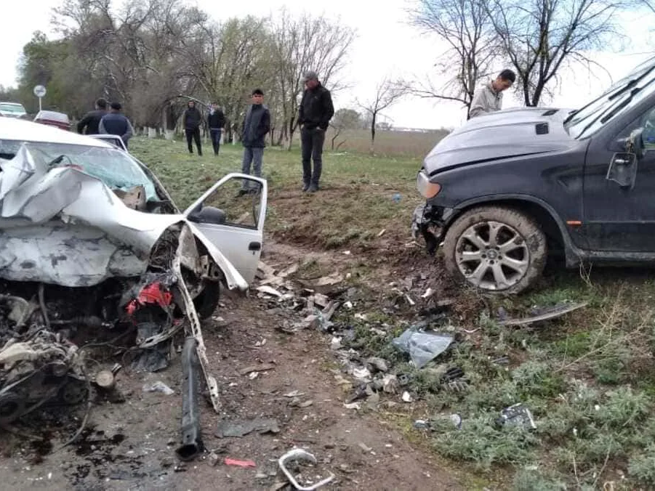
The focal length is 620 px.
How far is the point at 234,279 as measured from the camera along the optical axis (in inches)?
185

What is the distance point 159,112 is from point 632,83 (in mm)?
43665

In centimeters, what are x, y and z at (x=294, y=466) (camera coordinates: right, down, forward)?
(-19, 127, 353)

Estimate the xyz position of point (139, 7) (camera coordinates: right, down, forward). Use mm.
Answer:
(-14839, -18800, 49174)

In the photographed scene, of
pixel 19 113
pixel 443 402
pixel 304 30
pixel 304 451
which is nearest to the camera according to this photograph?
pixel 304 451

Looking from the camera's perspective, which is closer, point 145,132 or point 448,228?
point 448,228

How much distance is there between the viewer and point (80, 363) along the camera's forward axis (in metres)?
3.80

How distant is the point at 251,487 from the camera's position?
3.36 m

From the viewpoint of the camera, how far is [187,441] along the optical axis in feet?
11.6

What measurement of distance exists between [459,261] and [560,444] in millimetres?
1908

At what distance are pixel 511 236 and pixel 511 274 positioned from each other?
0.33 m

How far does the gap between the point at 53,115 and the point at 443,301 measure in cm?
1322

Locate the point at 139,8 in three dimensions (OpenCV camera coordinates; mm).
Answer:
(-14839, -18743, 49174)

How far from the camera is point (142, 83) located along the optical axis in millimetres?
46759

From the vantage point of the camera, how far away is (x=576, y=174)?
15.9 ft

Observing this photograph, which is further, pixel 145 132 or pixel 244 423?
pixel 145 132

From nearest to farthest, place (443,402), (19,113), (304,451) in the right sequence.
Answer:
(304,451) < (443,402) < (19,113)

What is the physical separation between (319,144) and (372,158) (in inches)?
523

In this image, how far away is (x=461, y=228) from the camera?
5244 mm

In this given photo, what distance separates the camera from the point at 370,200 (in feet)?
29.2

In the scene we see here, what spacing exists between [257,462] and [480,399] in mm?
1605

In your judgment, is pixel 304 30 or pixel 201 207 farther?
pixel 304 30

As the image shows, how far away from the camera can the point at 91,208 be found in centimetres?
442
